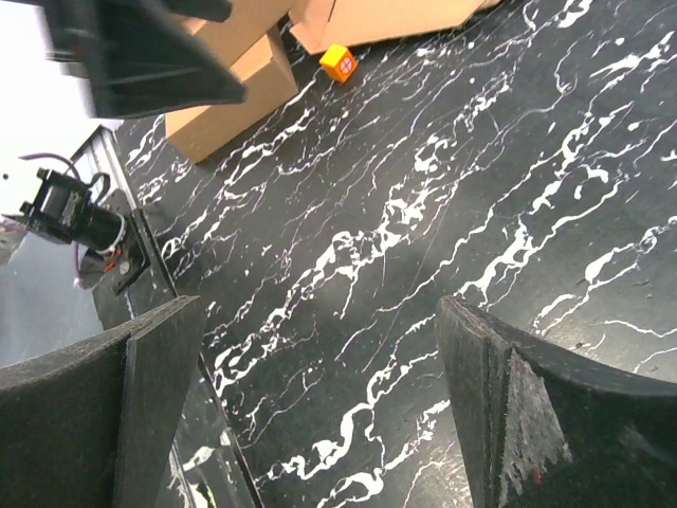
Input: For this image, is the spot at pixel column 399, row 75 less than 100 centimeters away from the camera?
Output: Yes
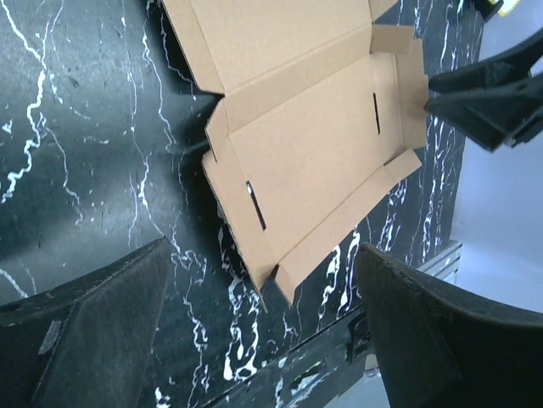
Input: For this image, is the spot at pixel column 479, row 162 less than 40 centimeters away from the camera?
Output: No
